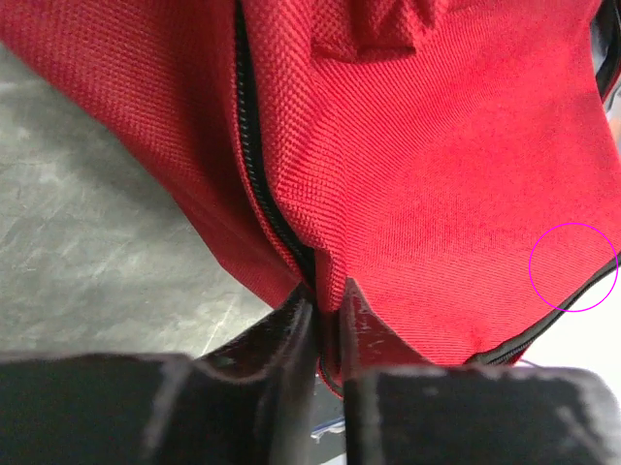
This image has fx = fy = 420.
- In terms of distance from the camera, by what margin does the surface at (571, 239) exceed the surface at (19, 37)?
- About 11.1 centimetres
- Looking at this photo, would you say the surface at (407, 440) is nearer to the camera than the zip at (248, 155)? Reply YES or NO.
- YES
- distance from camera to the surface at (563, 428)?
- About 2.9 centimetres
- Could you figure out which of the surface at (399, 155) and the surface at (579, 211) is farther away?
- The surface at (579, 211)
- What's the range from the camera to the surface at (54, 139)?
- About 13.0 centimetres
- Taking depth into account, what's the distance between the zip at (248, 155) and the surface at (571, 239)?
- About 18.7 centimetres
